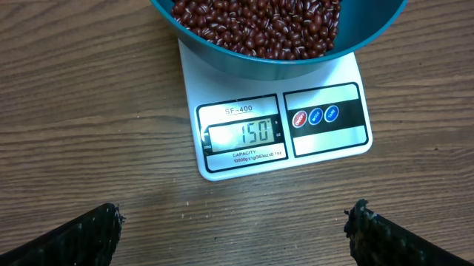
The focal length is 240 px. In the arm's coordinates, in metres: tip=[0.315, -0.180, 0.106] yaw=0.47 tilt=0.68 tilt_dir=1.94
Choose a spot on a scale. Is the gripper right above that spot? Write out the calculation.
Scale: pixel (325, 144)
Where the gripper would land: (226, 201)
Gap right in the picture ~ 0.083 m
Gap up in the picture ~ 0.049 m
Picture right, in the arm's axes = (cos(yaw), sin(yaw)) = (cos(0.47), sin(0.47)) = (0.892, 0.453)
Picture up, in the arm's axes = (-sin(yaw), cos(yaw)) = (-0.453, 0.892)
Move = gap right * picture right + gap up * picture up = 0.083 * (0.892, 0.453) + 0.049 * (-0.453, 0.892) = (0.052, 0.081) m
New position = tip + move = (0.315, -0.180) + (0.052, 0.081) = (0.367, -0.099) m
Length of the move = sqrt(0.052**2 + 0.081**2) = 0.096 m
Lined up (within 0.02 m)? 0.096 >= 0.02, so no
